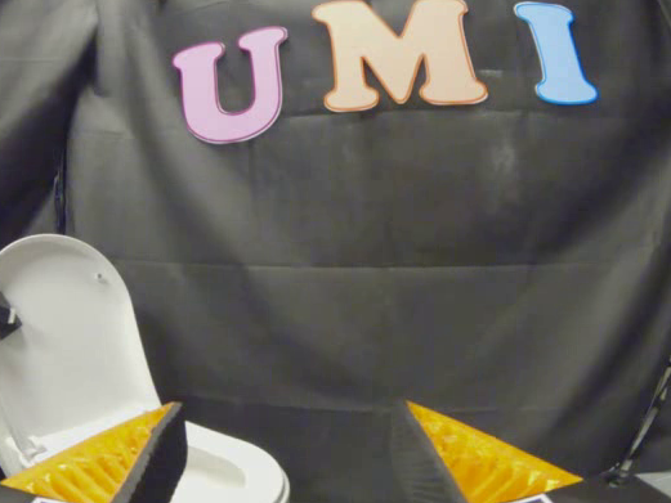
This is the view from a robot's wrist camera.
1. Compared to the toilet lid at (71, 347), how much farther from the lens is the black booth cloth at (367, 283)? Give it in millimetres.
About 214 millimetres
2. Compared to pixel (88, 323), how much farther from the lens is pixel (220, 422)? Give it in millimetres.
About 235 millimetres
3. Compared to pixel (634, 178), how much farther from the lens is pixel (48, 137)? Give it in millimetres.
About 146 millimetres
